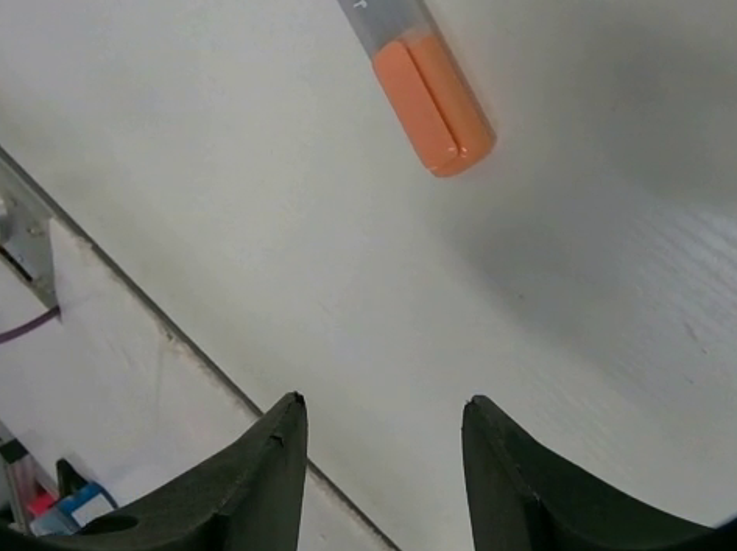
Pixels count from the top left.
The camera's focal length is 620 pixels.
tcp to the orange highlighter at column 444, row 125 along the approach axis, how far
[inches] The axial distance from the jaws to the orange highlighter at column 444, row 125 is 3.6 inches.
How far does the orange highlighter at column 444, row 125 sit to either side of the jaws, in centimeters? The left/right displacement of the orange highlighter at column 444, row 125 relative to the tool tip is 1.9 centimeters right.
